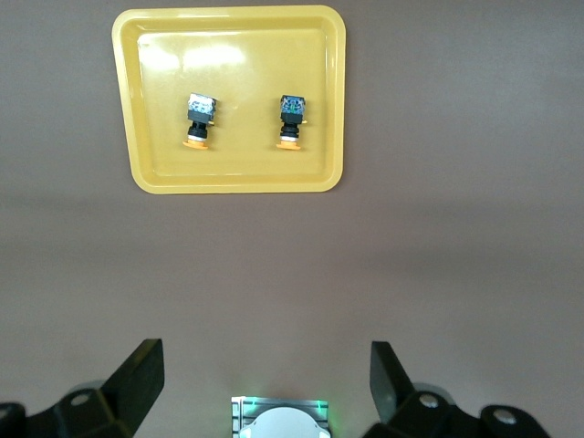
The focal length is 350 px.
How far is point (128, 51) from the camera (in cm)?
51.9
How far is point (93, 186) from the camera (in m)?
0.60
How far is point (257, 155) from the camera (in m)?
0.58
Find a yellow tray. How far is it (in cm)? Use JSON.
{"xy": [244, 57], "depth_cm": 53.5}
